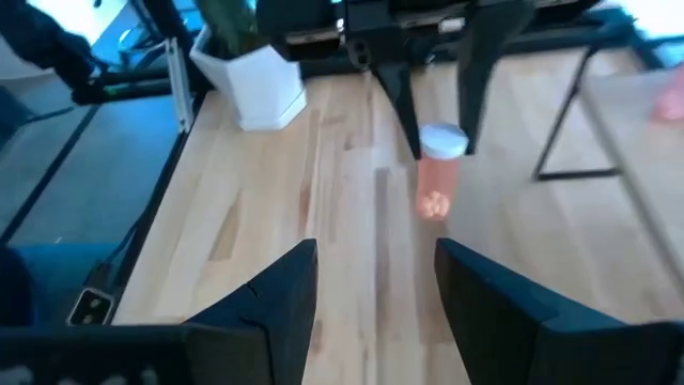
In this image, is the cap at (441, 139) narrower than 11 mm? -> No.
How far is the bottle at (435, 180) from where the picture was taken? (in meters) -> About 0.204 m.
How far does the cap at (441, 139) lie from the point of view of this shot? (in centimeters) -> About 19.3 cm.
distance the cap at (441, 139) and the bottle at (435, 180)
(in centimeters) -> About 2.5 cm.
